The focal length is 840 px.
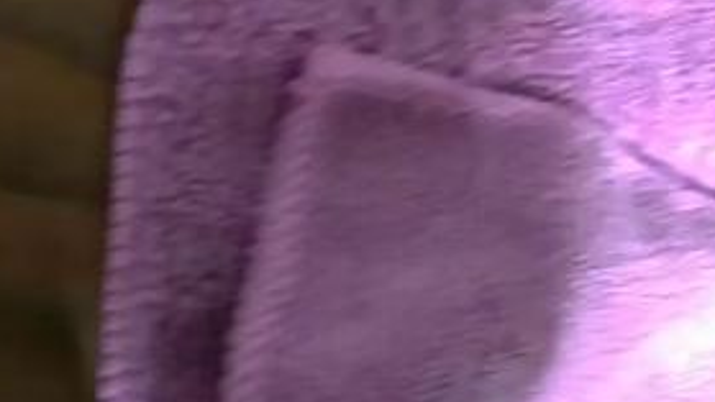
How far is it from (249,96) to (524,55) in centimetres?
4.4

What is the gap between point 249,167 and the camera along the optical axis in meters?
0.109

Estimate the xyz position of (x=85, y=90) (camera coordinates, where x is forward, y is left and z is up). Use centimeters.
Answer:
(10.0, 3.3, 1.3)

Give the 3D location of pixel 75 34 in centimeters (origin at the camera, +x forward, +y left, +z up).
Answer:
(9.9, 3.3, 2.0)

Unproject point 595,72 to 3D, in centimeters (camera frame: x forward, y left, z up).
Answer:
(13.4, -3.8, 2.0)

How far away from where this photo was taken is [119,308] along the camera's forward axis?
0.344ft

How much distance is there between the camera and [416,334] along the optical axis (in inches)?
4.71

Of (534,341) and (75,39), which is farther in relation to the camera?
(534,341)

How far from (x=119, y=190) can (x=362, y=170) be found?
32 mm

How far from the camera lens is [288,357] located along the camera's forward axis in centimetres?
11.1

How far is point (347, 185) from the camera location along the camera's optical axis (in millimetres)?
114

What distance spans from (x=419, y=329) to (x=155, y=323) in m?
0.038

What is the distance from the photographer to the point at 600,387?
13.9 cm

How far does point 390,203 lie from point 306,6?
2.9cm

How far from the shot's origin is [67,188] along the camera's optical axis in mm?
101

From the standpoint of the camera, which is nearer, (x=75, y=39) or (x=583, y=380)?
(x=75, y=39)

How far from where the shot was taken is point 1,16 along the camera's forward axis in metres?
0.095

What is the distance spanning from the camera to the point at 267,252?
110 millimetres

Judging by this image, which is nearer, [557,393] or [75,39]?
[75,39]

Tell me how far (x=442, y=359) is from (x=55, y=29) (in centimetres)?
6.9

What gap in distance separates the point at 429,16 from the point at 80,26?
0.047 meters
